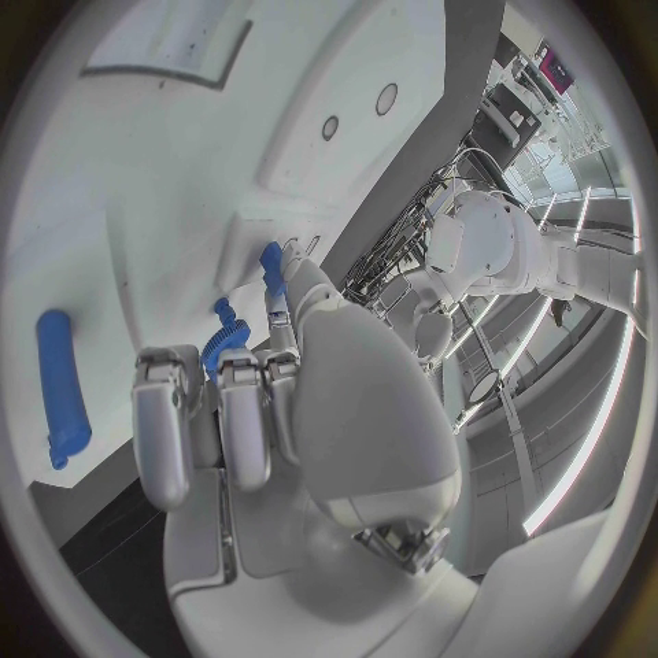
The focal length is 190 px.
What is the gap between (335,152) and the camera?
101 mm

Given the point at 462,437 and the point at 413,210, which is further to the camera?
the point at 462,437

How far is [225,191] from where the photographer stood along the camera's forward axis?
0.250ft

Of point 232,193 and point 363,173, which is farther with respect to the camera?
point 363,173

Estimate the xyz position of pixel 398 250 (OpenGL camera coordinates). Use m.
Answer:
(0.252, 0.212, -0.570)

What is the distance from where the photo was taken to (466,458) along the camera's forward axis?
2.112 meters

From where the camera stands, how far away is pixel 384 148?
0.454 ft

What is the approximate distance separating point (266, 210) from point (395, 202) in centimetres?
32.1

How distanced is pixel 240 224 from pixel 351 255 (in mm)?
337

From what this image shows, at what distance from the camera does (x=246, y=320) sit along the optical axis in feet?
0.676

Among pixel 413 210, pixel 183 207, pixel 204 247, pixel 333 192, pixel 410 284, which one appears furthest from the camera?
pixel 413 210

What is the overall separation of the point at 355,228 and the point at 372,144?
0.529 ft

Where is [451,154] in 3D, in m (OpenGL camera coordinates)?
(0.350, 0.382, -0.344)

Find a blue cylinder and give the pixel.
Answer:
(58, 388)

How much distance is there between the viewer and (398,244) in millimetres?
545

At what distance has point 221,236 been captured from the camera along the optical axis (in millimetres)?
95

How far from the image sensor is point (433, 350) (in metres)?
0.186
